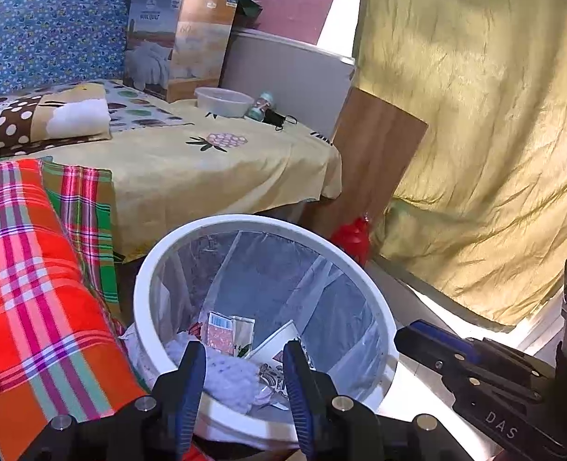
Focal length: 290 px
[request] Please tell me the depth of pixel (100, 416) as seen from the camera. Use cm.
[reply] 10.7 cm
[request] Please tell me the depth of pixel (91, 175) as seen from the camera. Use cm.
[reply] 39.4 cm
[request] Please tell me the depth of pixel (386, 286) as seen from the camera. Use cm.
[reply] 108.4 cm
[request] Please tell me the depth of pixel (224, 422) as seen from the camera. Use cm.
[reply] 13.6 cm
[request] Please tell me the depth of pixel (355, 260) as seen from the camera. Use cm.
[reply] 101.8 cm
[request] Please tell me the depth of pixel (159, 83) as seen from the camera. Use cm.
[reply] 98.2 cm
